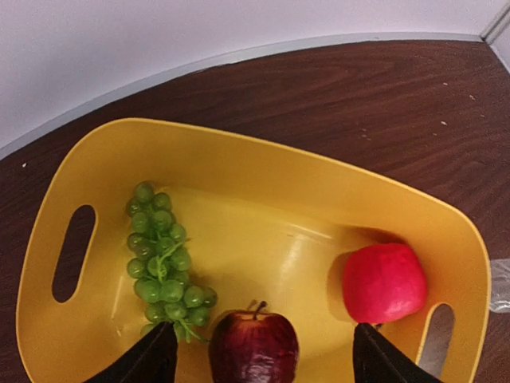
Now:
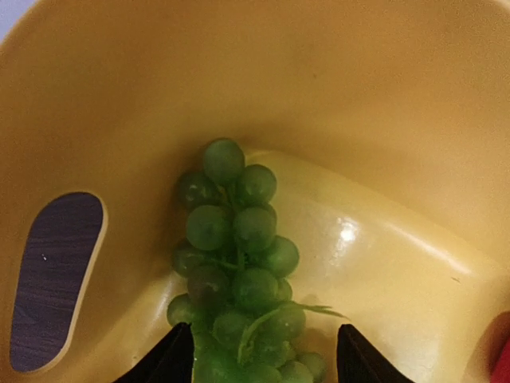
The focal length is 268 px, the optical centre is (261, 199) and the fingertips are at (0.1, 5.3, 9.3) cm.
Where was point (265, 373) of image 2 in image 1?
[175, 284]
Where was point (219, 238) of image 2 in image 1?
[145, 226]
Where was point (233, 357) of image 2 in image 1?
[157, 280]
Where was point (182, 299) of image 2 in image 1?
[133, 260]
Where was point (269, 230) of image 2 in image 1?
[168, 220]
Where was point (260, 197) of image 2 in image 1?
[162, 206]
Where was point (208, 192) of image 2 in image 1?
[140, 207]
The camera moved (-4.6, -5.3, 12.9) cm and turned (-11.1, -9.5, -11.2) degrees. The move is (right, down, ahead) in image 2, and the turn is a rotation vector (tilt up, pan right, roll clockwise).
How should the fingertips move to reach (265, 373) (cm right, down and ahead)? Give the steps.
In image 1: (175, 284)
Lens distortion: too large to triangulate
Depth by eye ≈ 9.2 cm
Right of the camera ≈ 0.2 cm
Down from the camera ≈ 6.9 cm
Offset = (right, down, depth) - fingertips = (0.2, 6.9, 9.2) - (0.1, 5.3, 9.3) = (0.1, 1.6, -0.1) cm
If I closed now, would that point be between the fingertips? maybe
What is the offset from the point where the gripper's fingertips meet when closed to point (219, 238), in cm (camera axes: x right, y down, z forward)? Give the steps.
In image 1: (145, 226)
Lens distortion: small
Without the rotation = (145, 226) rotated by (11.1, 9.5, 11.2) degrees = (196, 156)
Parallax in y = 156 - 238 = -82 px
Pixels from centre = 156 - 199 = -43 px
Depth = (focal length · move down - pixels from centre · move ahead) / parallax = (268 · (-5.3) - (-43) · 12.9) / (-82) = (-1420.4 - (-554.7)) / (-82) = -865.7 / (-82) = 10.6 cm
Right of the camera = (x - centre x) · depth / focal length = (219 - 261) · 10.6 / 268 = -1.7 cm
Down from the camera = (y - centre y) · depth / focal length = (238 - 199) · 10.6 / 268 = 1.5 cm
Offset = (right, down, depth) - fingertips = (-1.7, 1.5, 10.6) - (0.1, 5.3, 9.3) = (-1.8, -3.8, 1.3) cm
If I closed now, would that point be between the fingertips? no
